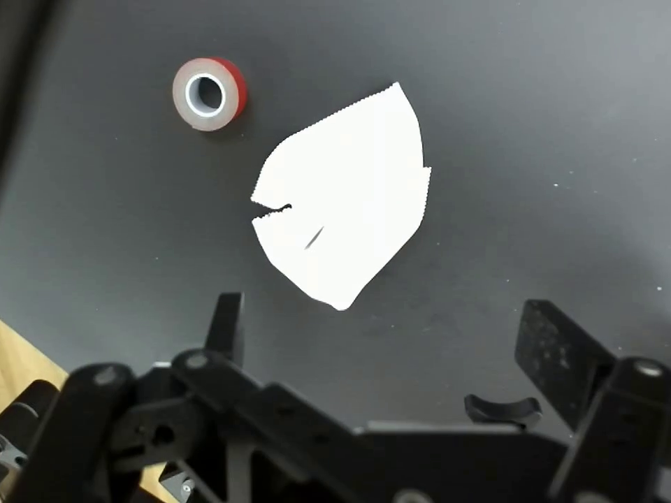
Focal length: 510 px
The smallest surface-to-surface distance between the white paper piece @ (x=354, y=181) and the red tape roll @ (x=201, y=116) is 4.0 centimetres.
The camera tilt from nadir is 25°.
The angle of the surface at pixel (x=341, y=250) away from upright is 90°.
